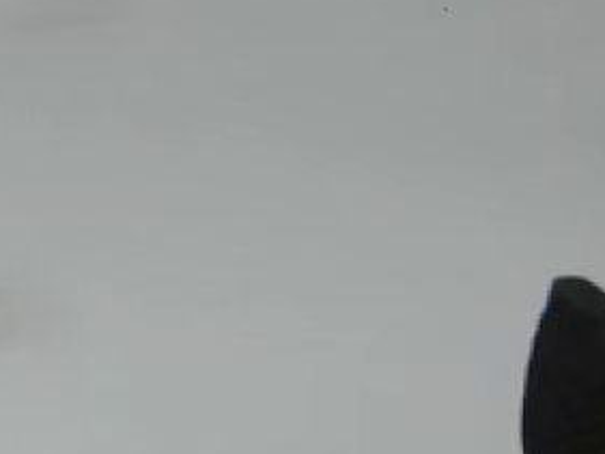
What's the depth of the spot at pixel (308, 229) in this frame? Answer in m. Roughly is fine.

Approximately 0.35 m

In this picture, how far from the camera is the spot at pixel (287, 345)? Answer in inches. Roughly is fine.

Approximately 13 in

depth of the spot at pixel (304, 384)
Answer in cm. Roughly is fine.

Approximately 33 cm

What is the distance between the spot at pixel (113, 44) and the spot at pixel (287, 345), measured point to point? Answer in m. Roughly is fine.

Approximately 0.15 m

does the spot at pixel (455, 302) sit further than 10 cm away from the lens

Yes

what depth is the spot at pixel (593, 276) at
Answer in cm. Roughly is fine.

Approximately 34 cm

